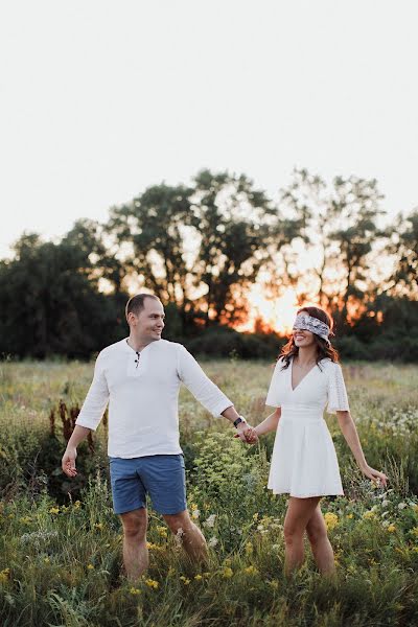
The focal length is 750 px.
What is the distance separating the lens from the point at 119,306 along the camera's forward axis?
3844 centimetres

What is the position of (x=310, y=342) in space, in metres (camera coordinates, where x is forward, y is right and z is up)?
(4.82, 0.66, -0.19)

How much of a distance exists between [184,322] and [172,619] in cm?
3929

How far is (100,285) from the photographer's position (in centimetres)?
4094

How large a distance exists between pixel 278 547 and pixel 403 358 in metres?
35.6

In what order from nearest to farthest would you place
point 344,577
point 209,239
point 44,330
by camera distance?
point 344,577 → point 44,330 → point 209,239

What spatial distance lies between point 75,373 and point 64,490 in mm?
11473

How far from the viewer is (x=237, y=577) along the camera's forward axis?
4422 millimetres

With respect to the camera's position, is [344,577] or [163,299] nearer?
[344,577]

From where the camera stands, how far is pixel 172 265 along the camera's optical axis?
44094 millimetres

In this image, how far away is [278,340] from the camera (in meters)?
40.2

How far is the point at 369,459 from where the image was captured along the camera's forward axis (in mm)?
8023

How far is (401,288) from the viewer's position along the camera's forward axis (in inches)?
1631

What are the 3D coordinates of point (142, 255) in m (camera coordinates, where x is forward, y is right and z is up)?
(44.31, -3.93, 3.43)

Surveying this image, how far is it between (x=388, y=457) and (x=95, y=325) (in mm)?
31040

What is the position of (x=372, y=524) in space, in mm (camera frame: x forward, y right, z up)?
(5668, 1237, -1593)

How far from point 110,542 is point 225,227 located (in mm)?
40334

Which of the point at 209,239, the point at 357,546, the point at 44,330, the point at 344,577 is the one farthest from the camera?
the point at 209,239

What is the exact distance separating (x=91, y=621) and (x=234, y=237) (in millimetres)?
41103

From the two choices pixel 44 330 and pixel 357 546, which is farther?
pixel 44 330

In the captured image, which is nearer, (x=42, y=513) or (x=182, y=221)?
(x=42, y=513)

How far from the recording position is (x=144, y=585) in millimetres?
4422

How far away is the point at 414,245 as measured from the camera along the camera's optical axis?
139 feet
